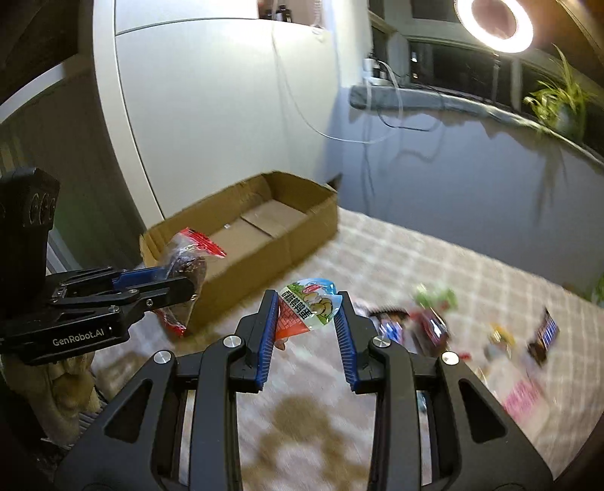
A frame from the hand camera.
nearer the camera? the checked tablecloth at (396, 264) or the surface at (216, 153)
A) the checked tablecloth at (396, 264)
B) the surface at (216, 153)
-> A
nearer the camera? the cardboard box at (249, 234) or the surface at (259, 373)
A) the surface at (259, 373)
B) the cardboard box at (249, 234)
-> A
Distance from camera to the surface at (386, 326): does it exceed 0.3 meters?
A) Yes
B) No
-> B
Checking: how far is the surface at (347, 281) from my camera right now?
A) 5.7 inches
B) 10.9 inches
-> B
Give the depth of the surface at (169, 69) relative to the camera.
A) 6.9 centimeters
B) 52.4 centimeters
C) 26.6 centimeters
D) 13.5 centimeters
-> C
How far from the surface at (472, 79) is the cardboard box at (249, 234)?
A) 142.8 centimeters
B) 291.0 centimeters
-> A
